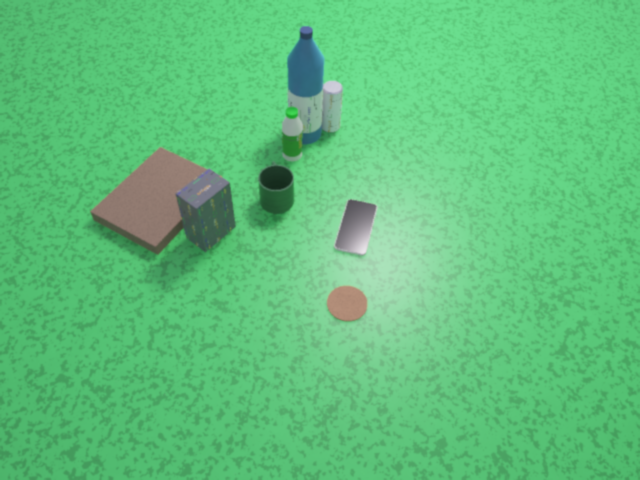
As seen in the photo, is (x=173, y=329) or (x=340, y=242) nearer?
(x=173, y=329)

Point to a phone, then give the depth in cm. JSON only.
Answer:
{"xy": [355, 227], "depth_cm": 137.9}

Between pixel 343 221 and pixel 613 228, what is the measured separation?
2.120ft

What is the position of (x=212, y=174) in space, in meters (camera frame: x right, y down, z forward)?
(-0.230, -0.140, 1.268)

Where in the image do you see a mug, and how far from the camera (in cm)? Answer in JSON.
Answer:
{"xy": [276, 181], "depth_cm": 143.4}

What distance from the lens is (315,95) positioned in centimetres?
143.3

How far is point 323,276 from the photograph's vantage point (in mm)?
1304

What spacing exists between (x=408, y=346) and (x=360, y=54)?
976 millimetres

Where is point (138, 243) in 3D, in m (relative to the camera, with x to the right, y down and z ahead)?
(-0.410, 0.008, 1.335)

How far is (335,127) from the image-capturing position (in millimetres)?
1567

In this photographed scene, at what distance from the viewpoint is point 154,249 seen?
4.303ft

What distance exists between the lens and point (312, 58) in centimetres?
135.8

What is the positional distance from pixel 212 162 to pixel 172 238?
0.255 m

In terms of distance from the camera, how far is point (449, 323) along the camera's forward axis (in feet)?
4.079

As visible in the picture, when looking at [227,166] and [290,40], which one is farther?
[290,40]

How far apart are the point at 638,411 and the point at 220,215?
930 millimetres

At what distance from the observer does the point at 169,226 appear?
133.3 centimetres

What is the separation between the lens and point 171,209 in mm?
1362

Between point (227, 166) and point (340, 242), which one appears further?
point (227, 166)
